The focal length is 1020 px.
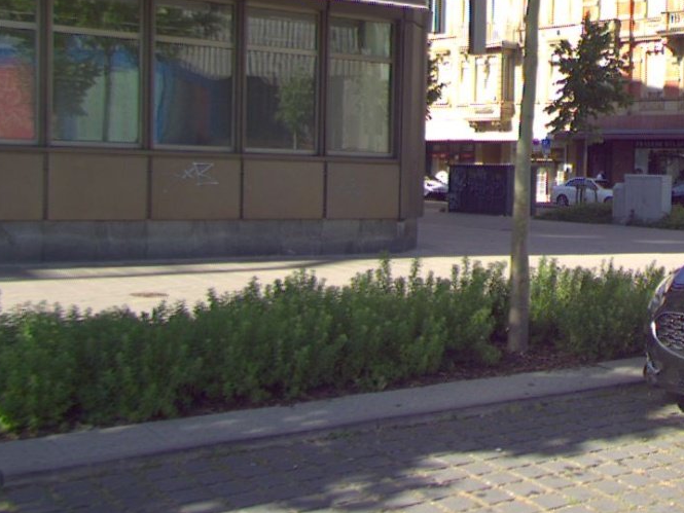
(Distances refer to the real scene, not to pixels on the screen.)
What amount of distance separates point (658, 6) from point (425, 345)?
41.9 m

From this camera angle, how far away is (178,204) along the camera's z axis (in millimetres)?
14700

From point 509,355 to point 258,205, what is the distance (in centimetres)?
772

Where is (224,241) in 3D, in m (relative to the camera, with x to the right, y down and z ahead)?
(-1.55, -0.22, 15.05)

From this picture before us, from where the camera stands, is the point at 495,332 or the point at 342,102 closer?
the point at 495,332

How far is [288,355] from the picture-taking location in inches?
265

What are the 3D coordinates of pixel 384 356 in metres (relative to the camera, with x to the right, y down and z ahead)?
(0.31, 0.66, 7.19)

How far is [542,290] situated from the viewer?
8471 millimetres

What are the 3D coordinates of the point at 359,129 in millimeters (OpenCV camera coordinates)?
(306, -1885, 15926)

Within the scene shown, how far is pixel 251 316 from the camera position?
22.6 ft

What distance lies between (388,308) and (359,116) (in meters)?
8.65

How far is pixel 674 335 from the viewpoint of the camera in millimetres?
6307

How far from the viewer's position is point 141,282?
12.1 meters

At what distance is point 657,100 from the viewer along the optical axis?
148 ft

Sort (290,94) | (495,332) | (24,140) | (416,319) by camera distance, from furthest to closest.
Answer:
(290,94) → (24,140) → (495,332) → (416,319)

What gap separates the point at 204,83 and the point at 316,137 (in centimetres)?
557

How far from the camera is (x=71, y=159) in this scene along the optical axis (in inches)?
557

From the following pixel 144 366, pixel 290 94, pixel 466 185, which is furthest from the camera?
pixel 466 185

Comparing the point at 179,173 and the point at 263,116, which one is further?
the point at 263,116

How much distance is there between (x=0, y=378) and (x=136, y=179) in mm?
8543

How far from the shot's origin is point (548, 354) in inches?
315

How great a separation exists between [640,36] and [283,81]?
29.4 meters

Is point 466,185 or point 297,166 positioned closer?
point 297,166
